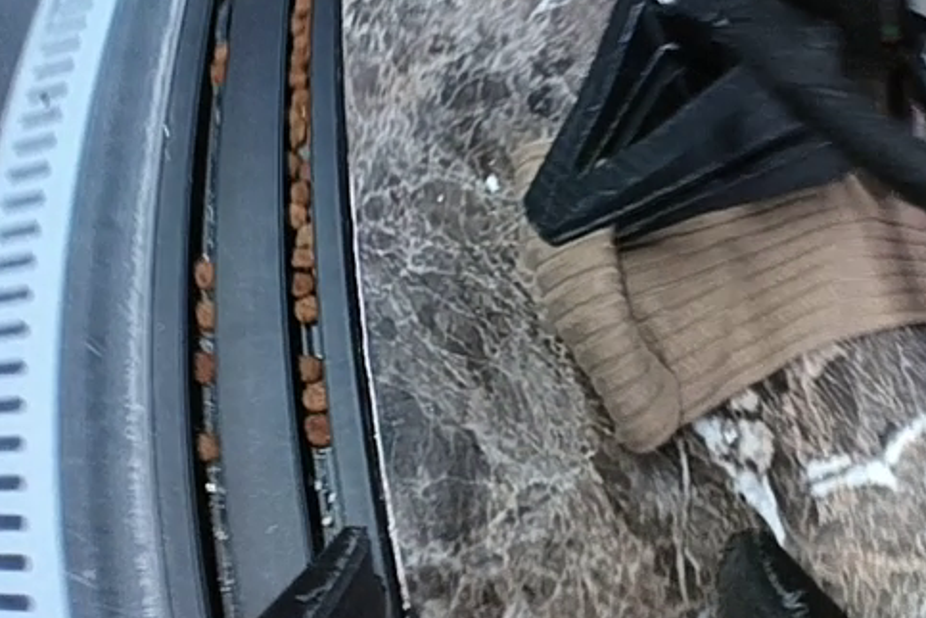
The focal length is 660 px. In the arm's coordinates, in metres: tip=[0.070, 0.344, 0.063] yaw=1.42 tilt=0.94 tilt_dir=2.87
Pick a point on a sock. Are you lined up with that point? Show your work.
Sock: pixel (763, 286)
Going straight down, the gripper lands at: (519, 558)
Offset right in the picture ≈ 0.068 m
Offset up in the picture ≈ 0.072 m
Picture right, in the arm's axes = (cos(yaw), sin(yaw)) = (cos(1.42), sin(1.42)) = (0.150, 0.989)
Picture up, in the arm's axes = (-sin(yaw), cos(yaw)) = (-0.989, 0.150)
Move = offset right × picture right + offset up × picture up = 0.068 × (0.150, 0.989) + 0.072 × (-0.989, 0.150) = (-0.061, 0.078) m
Target = tip + move = (0.070, 0.344) + (-0.061, 0.078) = (0.009, 0.422) m
Length of the move = √((-0.061)² + 0.078²) = 0.099 m
Lined up (within 0.02 m)? 0.099 ≥ 0.02, so no
